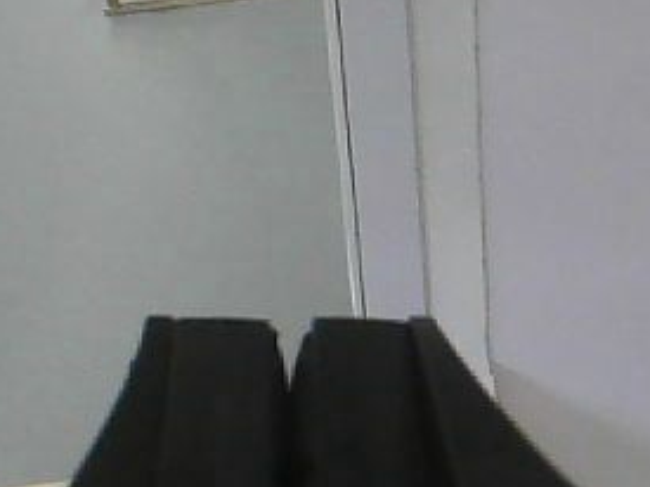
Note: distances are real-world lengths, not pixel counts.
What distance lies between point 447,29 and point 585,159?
0.318 ft

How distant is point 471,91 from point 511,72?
0.020 metres

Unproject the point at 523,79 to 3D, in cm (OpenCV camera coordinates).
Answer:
(9.0, -7.3, 52.5)

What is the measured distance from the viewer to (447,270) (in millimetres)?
573

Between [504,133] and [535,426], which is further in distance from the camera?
[535,426]

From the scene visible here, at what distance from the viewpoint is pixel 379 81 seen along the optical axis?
513 millimetres

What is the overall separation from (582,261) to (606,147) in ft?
0.201

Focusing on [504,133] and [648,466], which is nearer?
[504,133]

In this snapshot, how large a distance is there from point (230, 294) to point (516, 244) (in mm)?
1126

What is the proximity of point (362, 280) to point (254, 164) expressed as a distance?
1405 mm

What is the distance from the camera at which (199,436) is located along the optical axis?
0.307 ft

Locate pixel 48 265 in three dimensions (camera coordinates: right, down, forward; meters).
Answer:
(-0.412, 0.034, 1.766)

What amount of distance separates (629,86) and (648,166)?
44 mm

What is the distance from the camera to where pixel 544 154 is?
54.7 centimetres

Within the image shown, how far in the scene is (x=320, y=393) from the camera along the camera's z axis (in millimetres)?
100

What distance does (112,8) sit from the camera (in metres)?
2.623

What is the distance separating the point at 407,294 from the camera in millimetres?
575

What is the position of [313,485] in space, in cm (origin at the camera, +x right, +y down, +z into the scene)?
(-0.1, 1.8, 9.1)

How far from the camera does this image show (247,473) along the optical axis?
9.0cm

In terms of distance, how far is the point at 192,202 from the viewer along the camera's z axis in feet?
6.136
